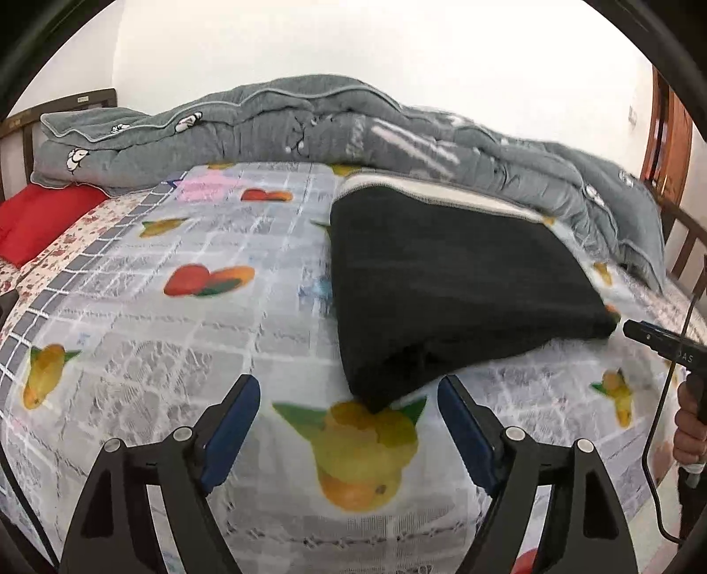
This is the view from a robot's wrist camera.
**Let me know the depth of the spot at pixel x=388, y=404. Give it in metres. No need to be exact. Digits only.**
0.14

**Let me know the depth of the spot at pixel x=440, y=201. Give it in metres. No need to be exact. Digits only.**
0.30

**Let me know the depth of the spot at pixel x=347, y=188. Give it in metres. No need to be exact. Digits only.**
0.31

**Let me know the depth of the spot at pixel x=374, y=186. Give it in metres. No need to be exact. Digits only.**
0.30

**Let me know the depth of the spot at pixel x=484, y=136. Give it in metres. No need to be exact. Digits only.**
0.44

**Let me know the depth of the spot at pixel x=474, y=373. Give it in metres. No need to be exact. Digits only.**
0.16

